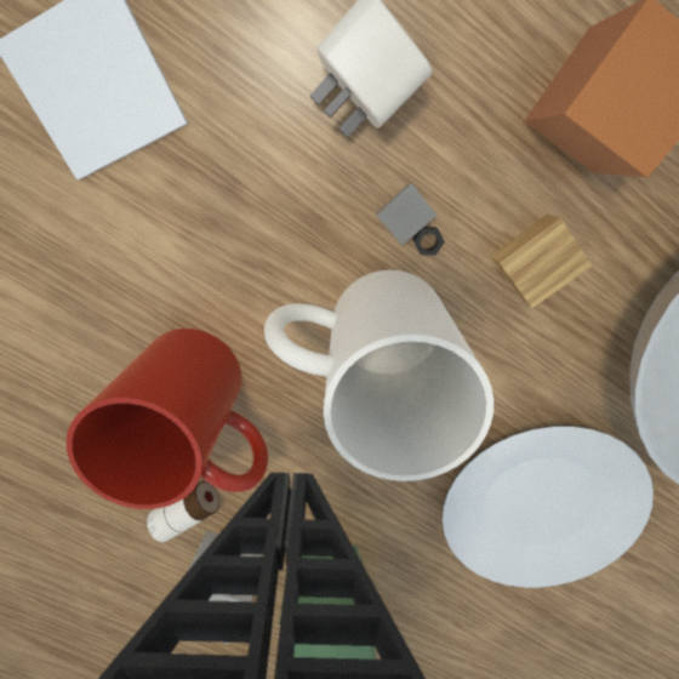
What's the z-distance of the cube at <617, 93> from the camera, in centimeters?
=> 20.3 centimeters
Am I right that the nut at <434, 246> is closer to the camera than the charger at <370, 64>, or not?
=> No
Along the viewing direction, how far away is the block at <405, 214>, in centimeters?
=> 26.3 centimeters
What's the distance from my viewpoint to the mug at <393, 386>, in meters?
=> 0.295 meters
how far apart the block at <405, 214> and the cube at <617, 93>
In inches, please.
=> 4.4 inches
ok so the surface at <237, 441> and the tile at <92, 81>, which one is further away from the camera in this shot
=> The surface at <237, 441>
